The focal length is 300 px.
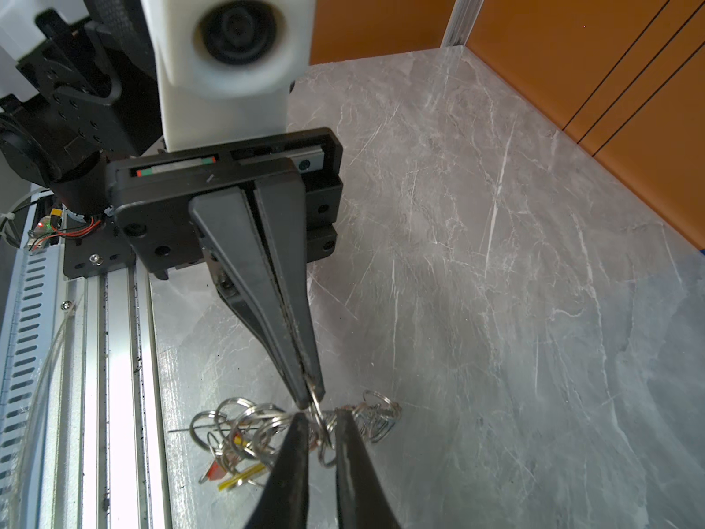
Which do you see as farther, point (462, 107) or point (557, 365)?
point (462, 107)

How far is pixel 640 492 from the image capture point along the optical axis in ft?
0.99

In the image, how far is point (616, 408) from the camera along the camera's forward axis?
1.101ft

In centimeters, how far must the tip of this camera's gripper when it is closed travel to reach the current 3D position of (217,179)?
9.2

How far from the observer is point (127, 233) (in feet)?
0.34

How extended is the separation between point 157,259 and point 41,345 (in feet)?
0.86

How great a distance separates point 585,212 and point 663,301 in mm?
139

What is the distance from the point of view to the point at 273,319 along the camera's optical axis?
0.342 ft

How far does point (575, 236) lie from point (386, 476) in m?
0.39

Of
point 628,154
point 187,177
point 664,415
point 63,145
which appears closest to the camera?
point 187,177

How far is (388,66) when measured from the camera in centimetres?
61.4

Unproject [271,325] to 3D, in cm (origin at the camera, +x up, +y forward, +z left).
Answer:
(-2.0, 10.4, 2.9)

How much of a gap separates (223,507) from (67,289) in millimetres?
264

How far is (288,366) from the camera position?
4.02 inches

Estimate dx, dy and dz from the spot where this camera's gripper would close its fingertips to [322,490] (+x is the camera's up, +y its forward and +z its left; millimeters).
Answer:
(-130, 158, 15)

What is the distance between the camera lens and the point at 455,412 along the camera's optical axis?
30.4 centimetres

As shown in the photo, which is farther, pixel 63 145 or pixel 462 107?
pixel 462 107

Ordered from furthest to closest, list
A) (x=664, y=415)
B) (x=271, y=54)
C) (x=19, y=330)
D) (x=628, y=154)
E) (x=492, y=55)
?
(x=492, y=55) > (x=628, y=154) > (x=664, y=415) > (x=19, y=330) > (x=271, y=54)

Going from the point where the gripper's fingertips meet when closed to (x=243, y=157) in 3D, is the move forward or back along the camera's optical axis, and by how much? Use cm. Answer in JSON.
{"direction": "forward", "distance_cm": 3.2}

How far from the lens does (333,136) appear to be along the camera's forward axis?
14.3 cm

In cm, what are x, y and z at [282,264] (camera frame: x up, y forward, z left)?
(0.0, 11.1, 2.7)

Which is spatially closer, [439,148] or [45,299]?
[45,299]

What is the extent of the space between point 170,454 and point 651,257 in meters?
0.62

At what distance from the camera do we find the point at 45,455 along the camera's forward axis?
0.741 feet

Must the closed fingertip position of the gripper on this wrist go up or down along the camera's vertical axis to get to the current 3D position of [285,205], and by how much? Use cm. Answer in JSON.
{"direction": "up", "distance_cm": 7.0}

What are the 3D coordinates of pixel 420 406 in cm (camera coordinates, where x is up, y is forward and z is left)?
(-12.8, 30.1, -6.3)

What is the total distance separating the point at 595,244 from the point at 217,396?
1.692 ft
